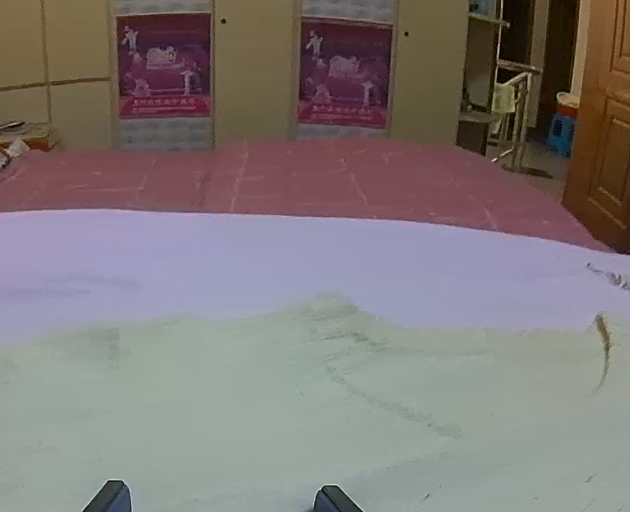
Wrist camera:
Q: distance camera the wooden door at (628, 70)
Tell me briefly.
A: The camera is 8.7 feet from the wooden door at (628, 70).
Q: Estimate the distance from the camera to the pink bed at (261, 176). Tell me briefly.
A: About 4.6 feet.
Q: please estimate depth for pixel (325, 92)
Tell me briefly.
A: The depth is 7.8 feet.
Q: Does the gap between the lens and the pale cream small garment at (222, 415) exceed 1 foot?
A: No
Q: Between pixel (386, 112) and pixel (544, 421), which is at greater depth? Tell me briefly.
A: Pixel (386, 112) is more distant.
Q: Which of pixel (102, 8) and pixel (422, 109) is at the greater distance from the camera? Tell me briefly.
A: It would be pixel (422, 109).
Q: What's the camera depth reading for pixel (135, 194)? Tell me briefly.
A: It's about 4.5 feet away.
